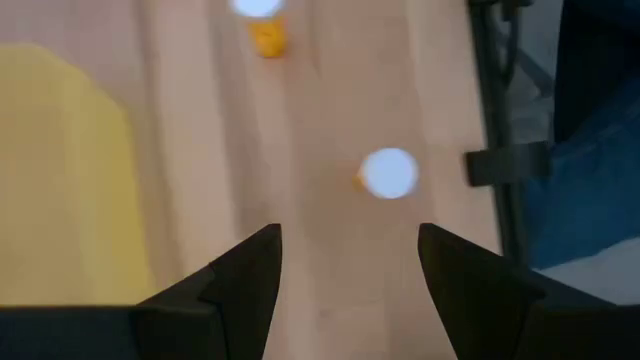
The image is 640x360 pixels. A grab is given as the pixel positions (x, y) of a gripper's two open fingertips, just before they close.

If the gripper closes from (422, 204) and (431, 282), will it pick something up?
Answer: No

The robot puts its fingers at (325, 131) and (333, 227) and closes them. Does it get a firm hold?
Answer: No

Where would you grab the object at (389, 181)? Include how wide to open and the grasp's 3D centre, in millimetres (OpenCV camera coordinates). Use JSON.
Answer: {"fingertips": [[374, 135], [382, 212]], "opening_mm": 47, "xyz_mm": [34, -5, 195]}

